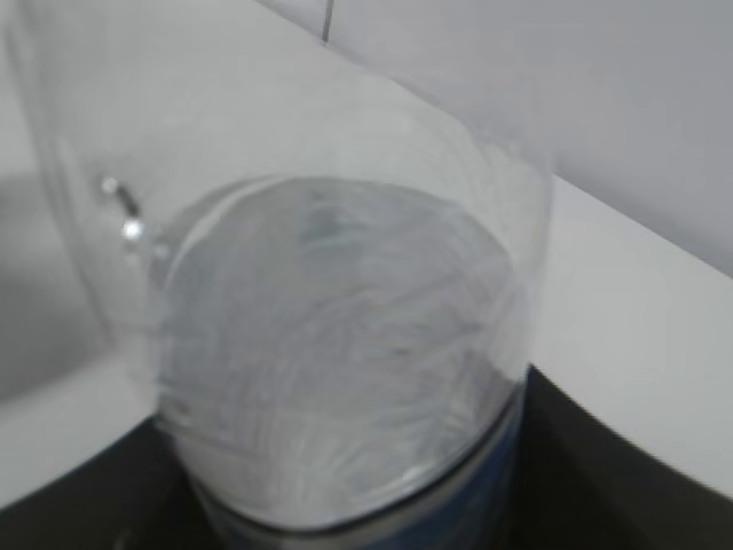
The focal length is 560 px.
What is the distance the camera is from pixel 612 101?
0.367 m

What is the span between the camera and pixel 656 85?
345mm

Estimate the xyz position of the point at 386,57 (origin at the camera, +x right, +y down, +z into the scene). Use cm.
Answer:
(1.5, -16.7, 48.0)

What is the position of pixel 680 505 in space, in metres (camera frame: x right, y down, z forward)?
(0.036, 0.029, 0.065)

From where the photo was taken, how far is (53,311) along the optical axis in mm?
234

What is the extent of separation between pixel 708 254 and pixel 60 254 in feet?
1.227

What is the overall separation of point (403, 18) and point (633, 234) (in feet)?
0.798

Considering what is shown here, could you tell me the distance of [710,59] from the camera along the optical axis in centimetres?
32.1

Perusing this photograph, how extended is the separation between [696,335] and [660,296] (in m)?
0.029

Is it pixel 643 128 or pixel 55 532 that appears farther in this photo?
pixel 643 128

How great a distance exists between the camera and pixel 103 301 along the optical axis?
247 mm

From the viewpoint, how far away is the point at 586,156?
39.3 centimetres

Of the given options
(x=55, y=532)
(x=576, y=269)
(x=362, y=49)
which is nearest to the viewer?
(x=55, y=532)

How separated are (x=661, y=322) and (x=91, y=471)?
299mm

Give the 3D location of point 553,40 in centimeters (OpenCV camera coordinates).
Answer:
(12.3, -14.2, 37.6)

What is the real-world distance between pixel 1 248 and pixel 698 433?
1.056ft

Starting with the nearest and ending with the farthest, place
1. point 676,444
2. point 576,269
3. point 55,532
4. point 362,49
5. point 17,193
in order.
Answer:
point 55,532, point 676,444, point 17,193, point 576,269, point 362,49

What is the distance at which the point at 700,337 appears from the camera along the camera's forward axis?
30.0cm

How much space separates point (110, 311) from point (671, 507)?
0.758ft

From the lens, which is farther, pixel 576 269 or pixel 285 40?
pixel 285 40

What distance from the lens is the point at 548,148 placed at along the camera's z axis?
16.13 inches

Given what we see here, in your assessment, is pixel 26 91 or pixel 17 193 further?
pixel 26 91

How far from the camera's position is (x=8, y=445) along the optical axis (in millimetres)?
188
